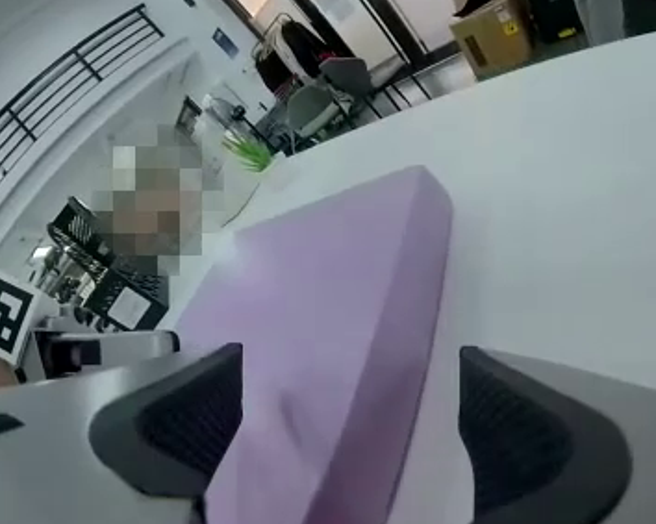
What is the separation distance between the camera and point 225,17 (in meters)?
2.788

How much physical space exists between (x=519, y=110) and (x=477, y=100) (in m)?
0.060

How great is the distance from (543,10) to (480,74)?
0.681 metres

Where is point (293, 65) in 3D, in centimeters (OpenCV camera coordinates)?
(-41.4, -216.7, 264.0)

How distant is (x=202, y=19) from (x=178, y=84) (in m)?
1.912

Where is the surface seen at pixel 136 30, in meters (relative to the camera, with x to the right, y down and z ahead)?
(-3.145, -3.498, 3.033)

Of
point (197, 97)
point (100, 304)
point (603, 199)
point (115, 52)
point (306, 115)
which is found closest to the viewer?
point (603, 199)

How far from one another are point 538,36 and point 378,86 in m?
1.362

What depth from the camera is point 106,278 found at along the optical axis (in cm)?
42.4

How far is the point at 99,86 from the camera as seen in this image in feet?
8.994

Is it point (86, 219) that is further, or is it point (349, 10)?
point (349, 10)

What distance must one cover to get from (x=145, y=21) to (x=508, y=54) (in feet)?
16.990

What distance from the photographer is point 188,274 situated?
562 millimetres

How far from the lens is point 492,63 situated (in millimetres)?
1530

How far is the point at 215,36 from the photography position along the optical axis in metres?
3.023

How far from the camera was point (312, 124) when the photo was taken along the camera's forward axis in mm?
2159

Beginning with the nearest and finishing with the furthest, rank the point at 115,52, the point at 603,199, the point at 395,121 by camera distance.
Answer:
the point at 603,199
the point at 395,121
the point at 115,52

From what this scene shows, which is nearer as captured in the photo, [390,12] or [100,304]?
[100,304]

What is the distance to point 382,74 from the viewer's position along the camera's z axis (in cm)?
183.3

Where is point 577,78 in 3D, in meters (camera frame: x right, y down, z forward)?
(0.183, -0.128, 0.132)

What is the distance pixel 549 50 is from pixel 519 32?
0.294 metres

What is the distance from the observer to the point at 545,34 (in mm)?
1269
